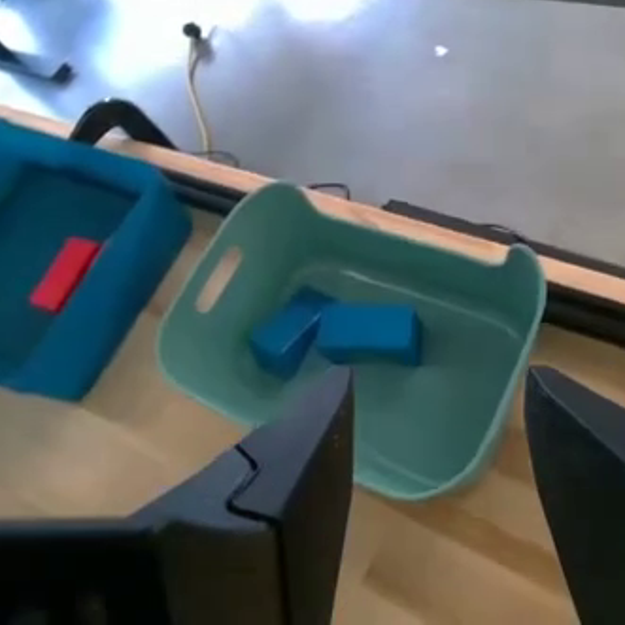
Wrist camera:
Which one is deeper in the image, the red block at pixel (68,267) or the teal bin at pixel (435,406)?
the red block

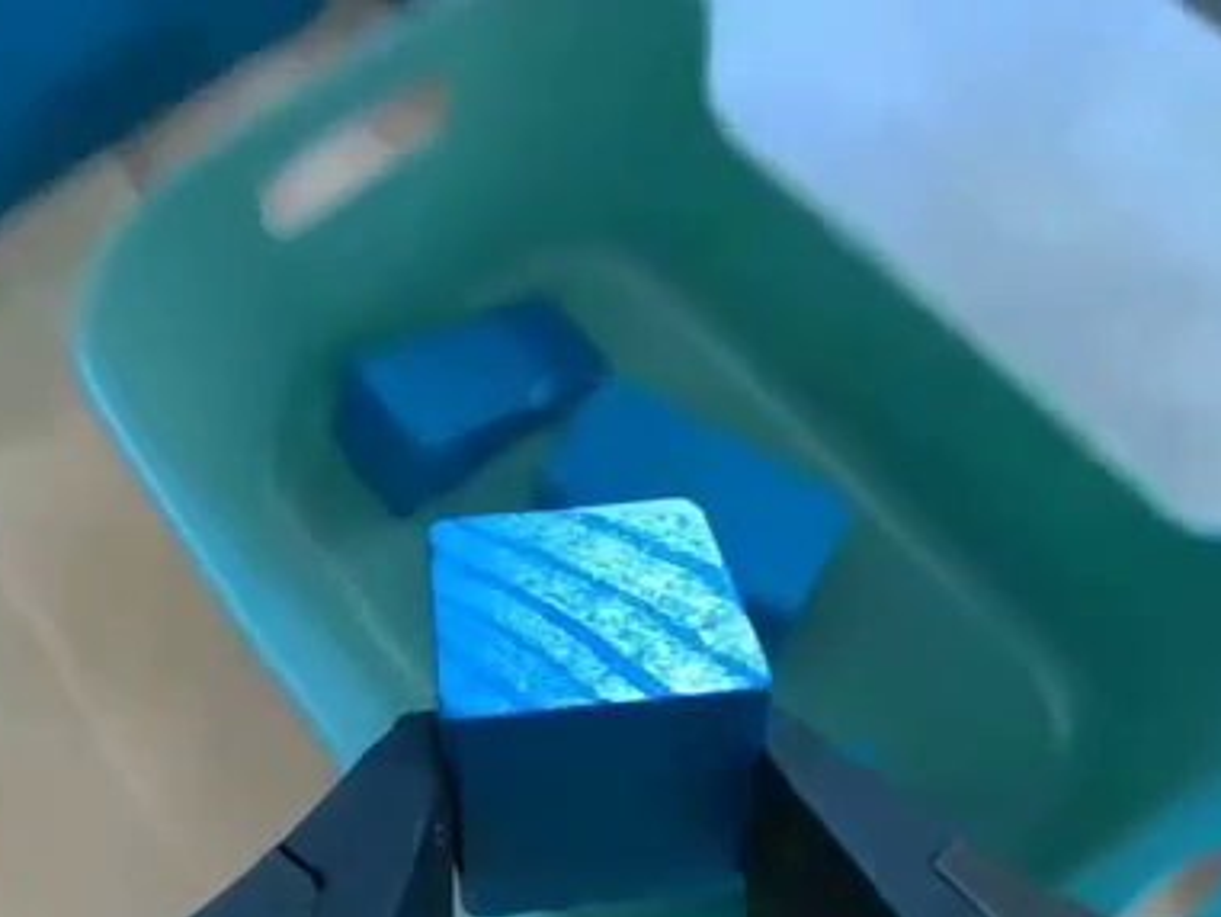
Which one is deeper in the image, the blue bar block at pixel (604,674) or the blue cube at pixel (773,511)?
the blue cube

